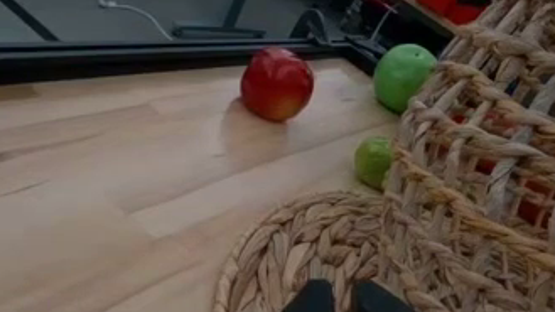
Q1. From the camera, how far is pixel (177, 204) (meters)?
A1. 0.343

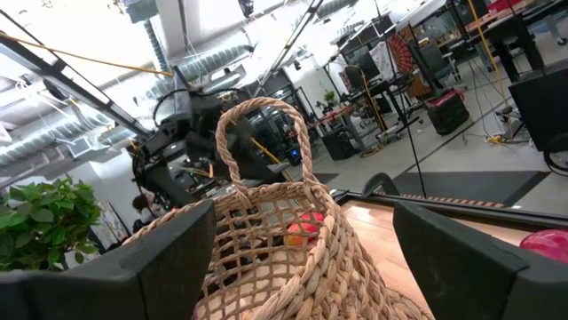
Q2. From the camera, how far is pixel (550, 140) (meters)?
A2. 1.903

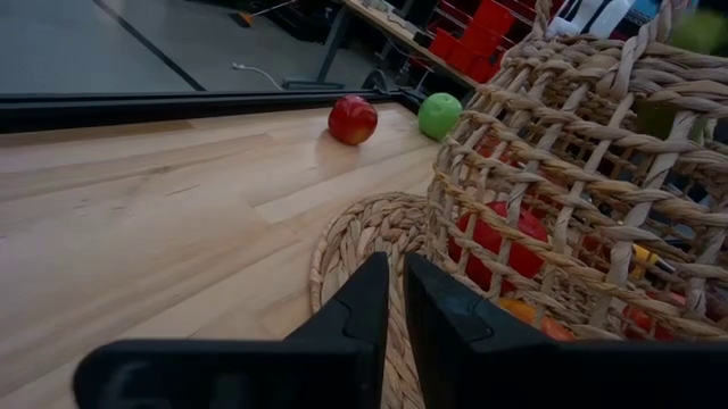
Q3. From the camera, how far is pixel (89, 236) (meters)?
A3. 0.223

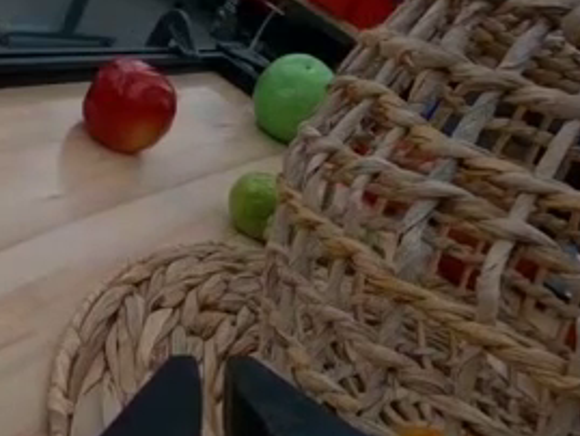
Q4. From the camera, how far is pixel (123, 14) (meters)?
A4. 3.686

